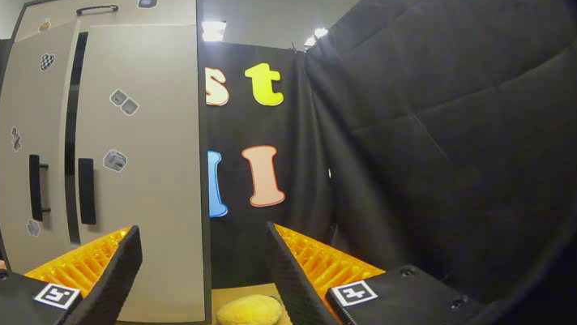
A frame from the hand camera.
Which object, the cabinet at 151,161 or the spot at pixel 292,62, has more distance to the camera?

spot at pixel 292,62

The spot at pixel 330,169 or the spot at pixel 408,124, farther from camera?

spot at pixel 330,169

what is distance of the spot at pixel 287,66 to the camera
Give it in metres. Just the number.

1.255

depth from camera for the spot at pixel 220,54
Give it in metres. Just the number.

1.091

